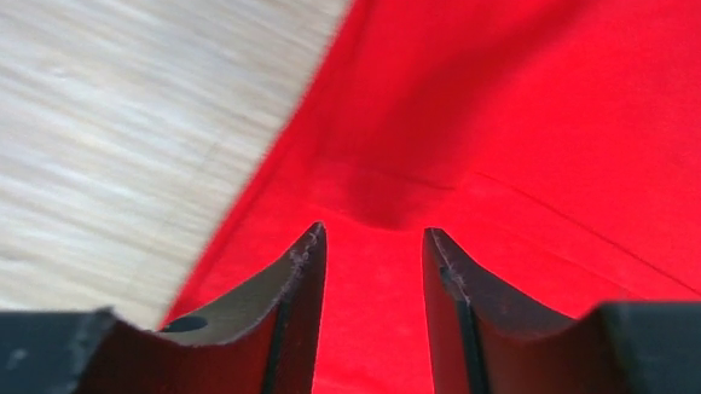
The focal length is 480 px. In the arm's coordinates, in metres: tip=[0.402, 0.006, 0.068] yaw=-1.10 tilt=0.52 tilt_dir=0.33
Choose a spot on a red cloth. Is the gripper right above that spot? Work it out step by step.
Red cloth: at (544, 85)
Spot straight below the gripper: (368, 176)
Gap right in the image ~ 0.071 m
Gap up in the image ~ 0.038 m
Image right, in the arm's axes = (cos(yaw), sin(yaw)) = (cos(-1.10), sin(-1.10)) = (0.454, -0.891)
Image up, in the arm's axes = (-sin(yaw), cos(yaw)) = (0.891, 0.454)
Move = gap right * image right + gap up * image up = 0.071 * (0.454, -0.891) + 0.038 * (0.891, 0.454) = (0.066, -0.046) m
Goal = tip + move = (0.402, 0.006) + (0.066, -0.046) = (0.468, -0.040) m
Distance to move = sqrt(0.066**2 + (-0.046)**2) = 0.080 m
Lined up (within 0.02 m)? 0.080 >= 0.02, so no
